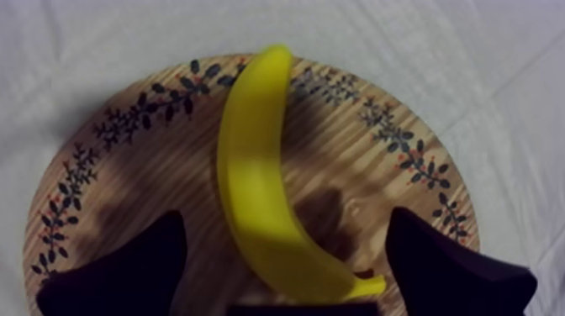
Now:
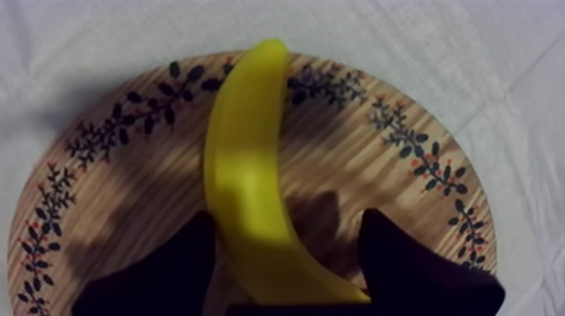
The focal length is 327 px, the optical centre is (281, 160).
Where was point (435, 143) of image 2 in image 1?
[420, 140]
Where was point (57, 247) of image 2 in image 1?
[75, 221]
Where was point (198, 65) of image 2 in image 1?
[215, 63]
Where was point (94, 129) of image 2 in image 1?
[120, 114]
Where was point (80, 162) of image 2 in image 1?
[104, 143]
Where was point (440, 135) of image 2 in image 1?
[425, 134]
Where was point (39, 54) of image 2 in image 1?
[71, 47]
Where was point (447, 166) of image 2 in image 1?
[431, 162]
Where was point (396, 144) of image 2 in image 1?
[384, 139]
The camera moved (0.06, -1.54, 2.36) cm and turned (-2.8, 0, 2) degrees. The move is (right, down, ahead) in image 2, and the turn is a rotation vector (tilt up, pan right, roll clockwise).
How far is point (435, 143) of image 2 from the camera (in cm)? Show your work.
In image 1: (420, 140)
Lens distortion: too large to triangulate
Estimated depth ≈ 16.9 cm
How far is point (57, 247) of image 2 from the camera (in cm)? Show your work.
In image 1: (75, 221)
Lens distortion: too large to triangulate
Estimated depth ≈ 14.3 cm
